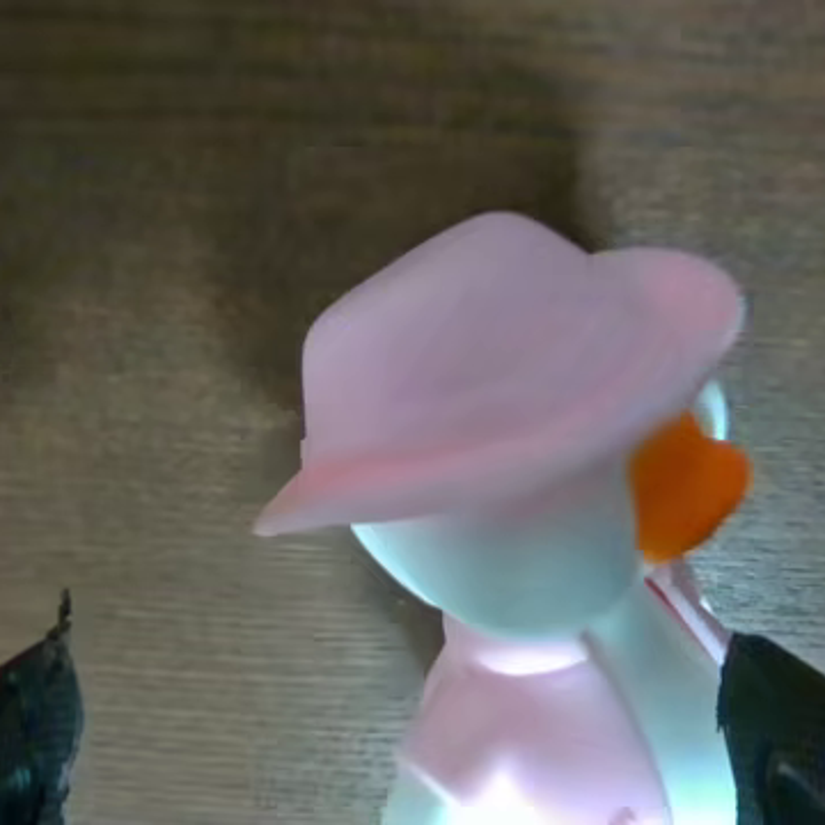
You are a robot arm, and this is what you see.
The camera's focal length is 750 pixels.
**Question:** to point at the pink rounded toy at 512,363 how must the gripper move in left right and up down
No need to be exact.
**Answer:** 0.02 metres right, 0.04 metres up

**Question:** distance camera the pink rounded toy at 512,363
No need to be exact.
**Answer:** around 0.09 metres

